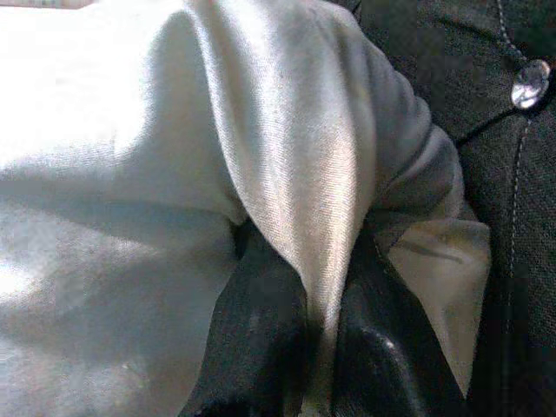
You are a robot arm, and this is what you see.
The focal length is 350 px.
depth from camera for pixel (168,227)
3.0 inches.
Any idea how far the pillow at (287,174) is from pixel (314,319)?
1.1 inches.
So is the pillow at (287,174) further from the camera than 5 inches, would you say? Return a boolean.
False
